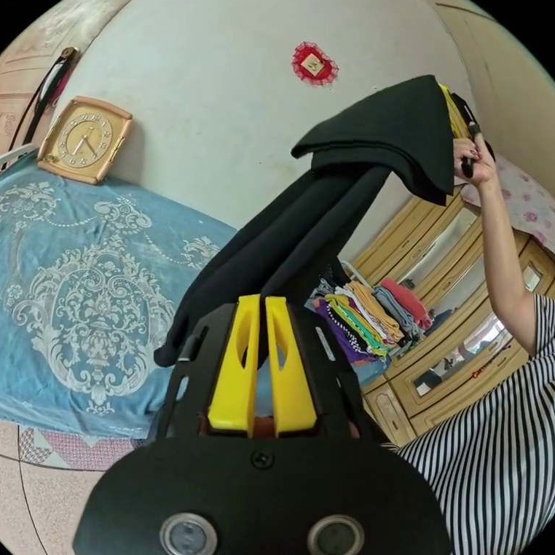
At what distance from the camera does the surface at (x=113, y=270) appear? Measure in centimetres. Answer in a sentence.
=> The camera is separated from the surface at (x=113, y=270) by 54 cm.
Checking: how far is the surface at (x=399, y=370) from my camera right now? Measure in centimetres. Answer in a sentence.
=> In camera coordinates, the surface at (x=399, y=370) has a depth of 175 cm.
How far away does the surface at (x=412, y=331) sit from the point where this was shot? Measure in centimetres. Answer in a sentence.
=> The picture puts the surface at (x=412, y=331) at a depth of 144 cm.
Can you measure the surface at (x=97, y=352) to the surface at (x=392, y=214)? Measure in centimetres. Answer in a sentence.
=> The direct distance between the surface at (x=97, y=352) and the surface at (x=392, y=214) works out to 278 cm.
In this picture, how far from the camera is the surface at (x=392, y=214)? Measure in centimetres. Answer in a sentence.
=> From the viewpoint of this photo, the surface at (x=392, y=214) is 223 cm away.
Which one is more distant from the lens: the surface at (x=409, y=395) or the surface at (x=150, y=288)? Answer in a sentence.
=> As for the surface at (x=409, y=395) and the surface at (x=150, y=288), the farther away is the surface at (x=409, y=395).
